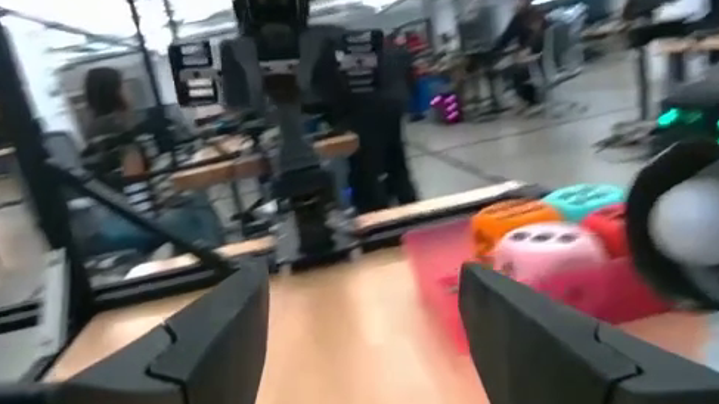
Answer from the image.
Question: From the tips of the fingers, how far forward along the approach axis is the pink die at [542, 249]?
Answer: Around 29.5 cm to go.

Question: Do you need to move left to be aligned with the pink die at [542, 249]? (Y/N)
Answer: N

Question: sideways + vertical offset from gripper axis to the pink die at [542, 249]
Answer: Move 18.6 cm right and 13.9 cm down.

